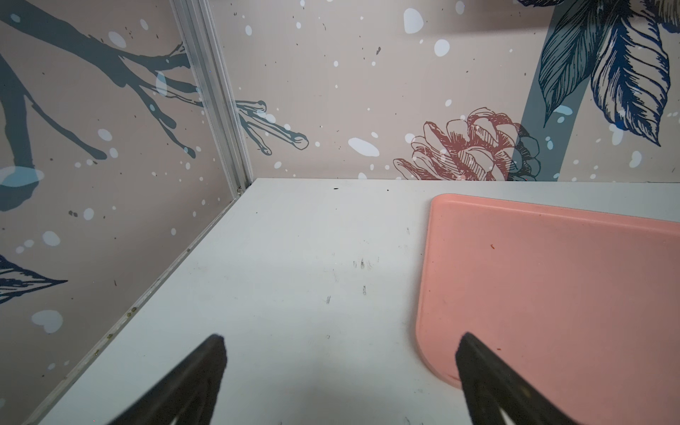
farthest of pixel <283, 165> and pixel <521, 271> = pixel <283, 165>
pixel <319, 84> depth from viewpoint (cm) = 43.9
distance camera to pixel <164, 24> (cm) = 35.9
closer one (pixel <95, 200>, pixel <538, 108>) = pixel <95, 200>
pixel <319, 84> → pixel <521, 271> length (cm) = 40.4
pixel <356, 261> z-depth (cm) = 29.5
